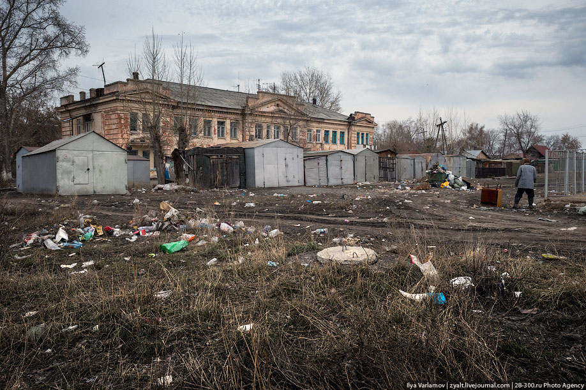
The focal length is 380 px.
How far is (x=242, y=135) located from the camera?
114 ft

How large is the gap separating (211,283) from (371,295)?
178 centimetres

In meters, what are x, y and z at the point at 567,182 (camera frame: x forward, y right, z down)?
(13.77, 9.84, -0.44)

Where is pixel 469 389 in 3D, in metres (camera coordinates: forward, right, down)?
(2.18, 1.00, 1.11)

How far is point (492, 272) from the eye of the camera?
163 inches

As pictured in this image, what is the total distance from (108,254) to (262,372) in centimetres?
467

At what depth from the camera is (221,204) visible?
45.8 ft

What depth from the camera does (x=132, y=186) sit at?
76.5ft

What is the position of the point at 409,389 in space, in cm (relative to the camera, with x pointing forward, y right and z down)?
(218, 66, 110)

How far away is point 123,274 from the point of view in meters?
4.90

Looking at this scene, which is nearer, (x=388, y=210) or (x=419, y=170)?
(x=388, y=210)

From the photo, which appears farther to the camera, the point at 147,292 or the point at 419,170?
the point at 419,170

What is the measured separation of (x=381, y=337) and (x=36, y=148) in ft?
90.5

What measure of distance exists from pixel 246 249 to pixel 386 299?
9.91ft

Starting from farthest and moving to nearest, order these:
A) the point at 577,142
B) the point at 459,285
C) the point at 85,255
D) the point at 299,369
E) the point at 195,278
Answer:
the point at 577,142 > the point at 85,255 > the point at 195,278 > the point at 459,285 > the point at 299,369

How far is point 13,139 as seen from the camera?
2716 cm

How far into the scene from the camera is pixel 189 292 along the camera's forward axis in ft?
13.6

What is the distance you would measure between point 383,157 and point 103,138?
74.8ft

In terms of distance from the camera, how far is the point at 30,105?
29.1 m

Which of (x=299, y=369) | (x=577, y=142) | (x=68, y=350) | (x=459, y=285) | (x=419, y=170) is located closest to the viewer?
(x=299, y=369)

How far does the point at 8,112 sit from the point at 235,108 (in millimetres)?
17084

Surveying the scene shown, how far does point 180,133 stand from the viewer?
24281 mm

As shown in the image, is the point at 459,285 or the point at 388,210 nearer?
the point at 459,285
